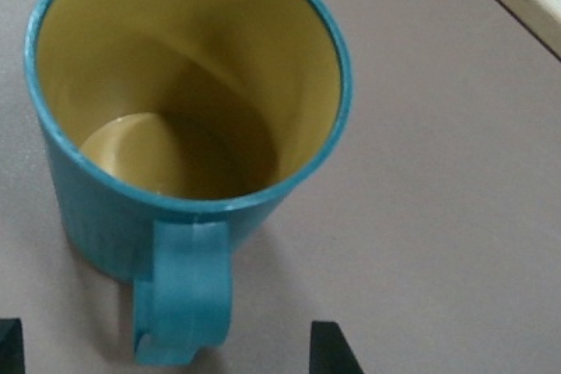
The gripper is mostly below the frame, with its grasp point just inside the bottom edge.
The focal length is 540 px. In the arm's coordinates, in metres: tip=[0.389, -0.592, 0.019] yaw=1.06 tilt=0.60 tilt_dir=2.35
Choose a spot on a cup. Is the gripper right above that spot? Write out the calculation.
Cup: pixel (188, 69)
Where the gripper would land: (166, 357)
Error right in the image ≈ 0.006 m
Error up in the image ≈ 0.101 m
Image right, in the arm's axes = (cos(yaw), sin(yaw)) = (cos(1.06), sin(1.06)) = (0.489, 0.872)
Image up, in the arm's axes = (-sin(yaw), cos(yaw)) = (-0.872, 0.489)
Move = error right × image right + error up × image up = 0.006 × (0.489, 0.872) + 0.101 × (-0.872, 0.489) = (-0.085, 0.055) m
Target = tip + move = (0.389, -0.592) + (-0.085, 0.055) = (0.304, -0.537) m
Distance to move = √((-0.085)² + 0.055²) = 0.101 m
Lined up (within 0.02 m)? 0.101 ≥ 0.02, so no
